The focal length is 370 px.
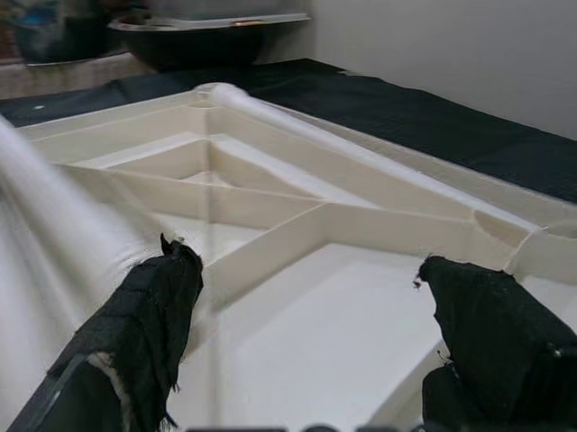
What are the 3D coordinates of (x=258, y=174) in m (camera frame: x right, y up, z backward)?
(-0.037, 0.044, -0.370)

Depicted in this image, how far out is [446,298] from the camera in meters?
0.091

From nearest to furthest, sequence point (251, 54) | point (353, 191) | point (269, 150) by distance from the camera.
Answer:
1. point (353, 191)
2. point (269, 150)
3. point (251, 54)

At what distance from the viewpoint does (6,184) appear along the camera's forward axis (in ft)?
0.912

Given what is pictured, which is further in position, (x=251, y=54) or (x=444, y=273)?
(x=251, y=54)

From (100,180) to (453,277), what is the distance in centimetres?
30.0

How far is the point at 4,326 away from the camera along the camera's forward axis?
0.565 feet

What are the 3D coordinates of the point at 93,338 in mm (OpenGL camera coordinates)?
(-34, -20, -61)

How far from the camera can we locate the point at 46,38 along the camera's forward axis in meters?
0.848

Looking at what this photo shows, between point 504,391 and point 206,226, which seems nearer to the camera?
point 504,391

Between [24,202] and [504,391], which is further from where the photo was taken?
[24,202]

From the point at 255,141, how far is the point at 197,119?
0.102 meters

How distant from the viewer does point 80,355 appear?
58 mm

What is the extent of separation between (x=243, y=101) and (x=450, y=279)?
0.416 meters

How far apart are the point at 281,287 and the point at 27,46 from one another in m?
0.959

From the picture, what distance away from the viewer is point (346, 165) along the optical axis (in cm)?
33.4

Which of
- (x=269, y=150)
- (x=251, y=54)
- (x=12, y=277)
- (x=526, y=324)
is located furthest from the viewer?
(x=251, y=54)

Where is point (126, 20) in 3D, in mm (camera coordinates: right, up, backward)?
(-384, 450, -832)

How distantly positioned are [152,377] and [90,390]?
0.016 m

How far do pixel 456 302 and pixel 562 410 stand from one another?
0.028 meters

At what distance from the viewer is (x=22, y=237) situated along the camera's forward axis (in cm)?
24.0

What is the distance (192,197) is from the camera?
29.5 centimetres

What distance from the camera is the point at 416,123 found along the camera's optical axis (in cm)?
50.2
